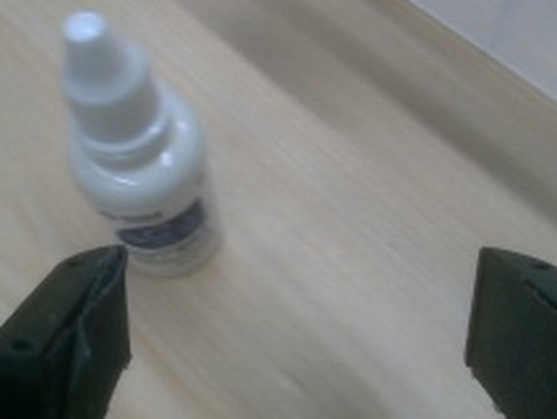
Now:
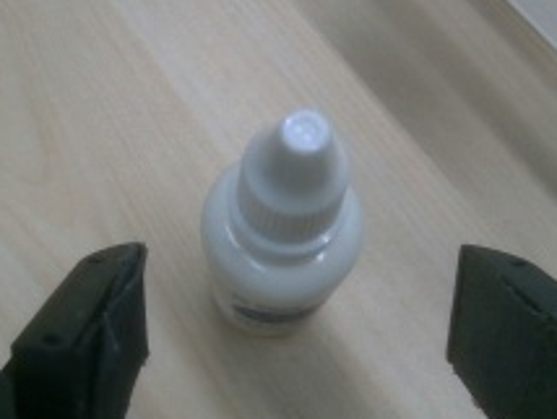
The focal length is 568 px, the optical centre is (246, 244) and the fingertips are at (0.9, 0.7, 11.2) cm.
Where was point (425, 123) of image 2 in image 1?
[298, 78]
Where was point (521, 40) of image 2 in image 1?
out of view
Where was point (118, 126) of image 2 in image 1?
[27, 123]
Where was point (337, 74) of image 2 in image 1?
[216, 51]
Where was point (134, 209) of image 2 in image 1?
[47, 190]
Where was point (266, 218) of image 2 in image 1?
[94, 120]
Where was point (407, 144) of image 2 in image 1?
[282, 97]
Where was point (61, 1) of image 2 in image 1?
out of view
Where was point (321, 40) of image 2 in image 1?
[200, 26]
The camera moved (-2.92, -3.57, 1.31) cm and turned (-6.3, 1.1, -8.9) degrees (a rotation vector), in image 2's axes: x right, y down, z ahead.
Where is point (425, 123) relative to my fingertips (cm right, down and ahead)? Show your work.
Match in image 1: (298, 78)
Lens distortion: small
With the camera's turn undone = (298, 78) rotated by (6.3, -1.1, 8.9) degrees = (320, 18)
Parallax in x = 320 - 425 = -105 px
Pixels from centre = 320 - 246 = 74 px
Depth = (focal length · move right - pixels from centre · move ahead) / parallax = (568 · (-2.92) - 74 · 1.31) / (-105) = (-1658.56 - 96.94) / (-105) = -1755.5 / (-105) = 16.7 cm
Right of the camera = (x - centre x) · depth / focal length = (425 - 246) · 16.7 / 568 = 5.3 cm
Down from the camera = (y - centre y) · depth / focal length = (123 - 244) · 16.7 / 568 = -3.6 cm
Offset = (right, down, depth) - fingertips = (5.3, -3.6, 16.7) - (0.9, 0.7, 11.2) = (4.4, -4.3, 5.5) cm
Would the fingertips close on that exact spot? no
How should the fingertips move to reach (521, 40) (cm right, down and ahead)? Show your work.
Match in image 1: out of view, so can't triangulate
Depth by eye ≈ 17.5 cm
Right of the camera = (x - centre x) · depth / focal length = (521 - 246) · 17.5 / 568 = 8.5 cm
Down from the camera = (y - centre y) · depth / focal length = (40 - 244) · 17.5 / 568 = -6.3 cm
Offset = (right, down, depth) - fingertips = (8.5, -6.3, 17.5) - (0.9, 0.7, 11.2) = (7.6, -7.0, 6.3) cm
Would the fingertips close on that exact spot? no
